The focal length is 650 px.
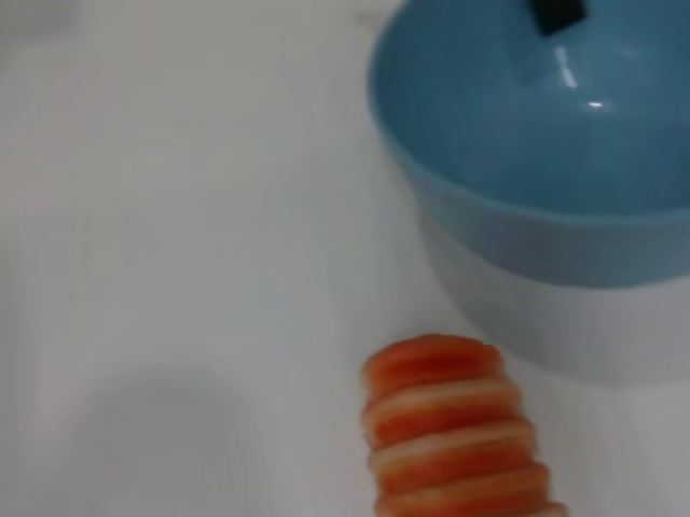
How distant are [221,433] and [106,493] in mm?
43

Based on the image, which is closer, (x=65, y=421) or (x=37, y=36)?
(x=65, y=421)

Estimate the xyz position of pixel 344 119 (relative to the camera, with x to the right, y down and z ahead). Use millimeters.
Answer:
(-4, -68, 313)

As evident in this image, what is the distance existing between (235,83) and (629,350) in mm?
216

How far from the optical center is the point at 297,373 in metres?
0.254

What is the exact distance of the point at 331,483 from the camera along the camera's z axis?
9.36 inches

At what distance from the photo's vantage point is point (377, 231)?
286mm

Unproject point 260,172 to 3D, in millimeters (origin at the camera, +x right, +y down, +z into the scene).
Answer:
(-42, -39, 295)

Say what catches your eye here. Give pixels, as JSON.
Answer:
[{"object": "bread", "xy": [458, 432]}]

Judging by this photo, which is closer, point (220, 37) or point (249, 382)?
point (249, 382)

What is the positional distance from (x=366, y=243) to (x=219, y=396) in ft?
0.291

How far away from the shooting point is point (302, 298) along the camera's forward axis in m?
0.268

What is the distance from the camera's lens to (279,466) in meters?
0.238

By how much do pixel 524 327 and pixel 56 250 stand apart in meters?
0.195

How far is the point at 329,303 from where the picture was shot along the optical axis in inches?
10.59

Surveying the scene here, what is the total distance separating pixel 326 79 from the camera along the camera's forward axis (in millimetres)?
324

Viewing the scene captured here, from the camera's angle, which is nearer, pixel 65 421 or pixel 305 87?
pixel 65 421

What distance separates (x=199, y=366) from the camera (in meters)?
0.252
